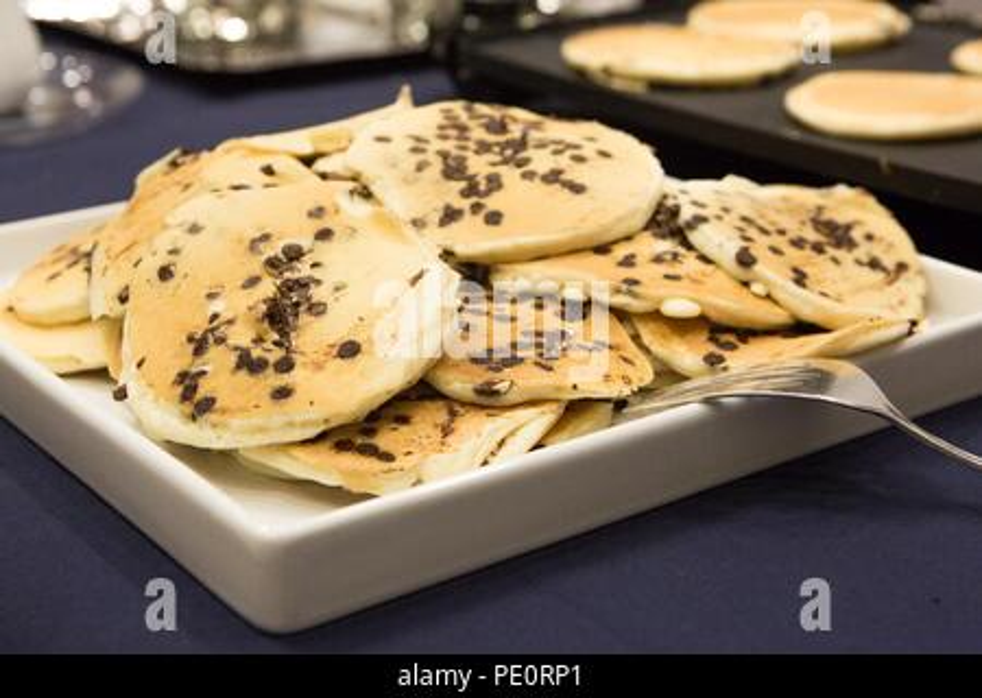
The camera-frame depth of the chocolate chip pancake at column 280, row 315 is 73.8cm.
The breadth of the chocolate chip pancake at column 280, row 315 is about 10.8cm.
